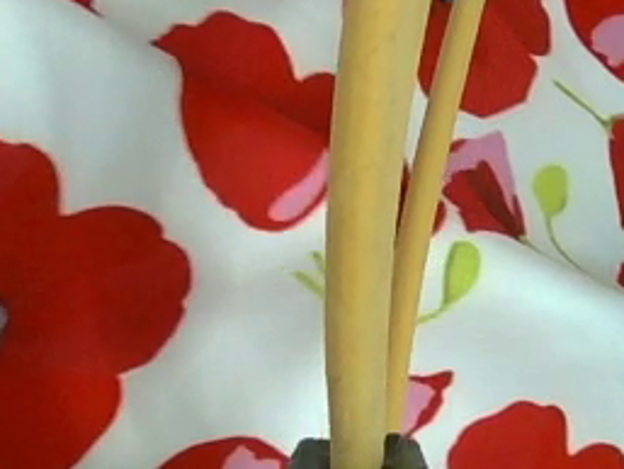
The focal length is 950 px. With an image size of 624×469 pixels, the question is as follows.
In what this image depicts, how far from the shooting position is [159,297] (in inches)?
6.56

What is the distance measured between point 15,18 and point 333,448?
0.09m

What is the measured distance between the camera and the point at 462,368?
0.637 feet

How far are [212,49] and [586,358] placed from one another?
0.338 feet

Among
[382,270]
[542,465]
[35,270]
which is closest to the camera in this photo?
[382,270]

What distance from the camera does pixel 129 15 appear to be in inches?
7.41

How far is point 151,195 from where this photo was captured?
168 millimetres

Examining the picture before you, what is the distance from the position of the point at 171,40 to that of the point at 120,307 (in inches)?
2.24

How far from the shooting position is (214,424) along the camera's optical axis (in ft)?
0.54

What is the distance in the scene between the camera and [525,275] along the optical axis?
201 millimetres

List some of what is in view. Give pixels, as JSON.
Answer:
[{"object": "yellow hanger", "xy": [375, 127]}]

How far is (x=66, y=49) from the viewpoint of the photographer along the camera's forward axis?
0.536 feet

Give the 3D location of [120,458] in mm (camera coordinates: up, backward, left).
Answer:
(-37, -156, 32)

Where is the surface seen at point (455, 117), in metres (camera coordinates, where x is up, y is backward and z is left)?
(0.023, -0.192, -0.029)

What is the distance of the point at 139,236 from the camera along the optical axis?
0.17m

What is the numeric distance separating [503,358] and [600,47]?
0.299 feet

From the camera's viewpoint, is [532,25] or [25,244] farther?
[532,25]

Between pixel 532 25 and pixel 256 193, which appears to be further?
pixel 532 25
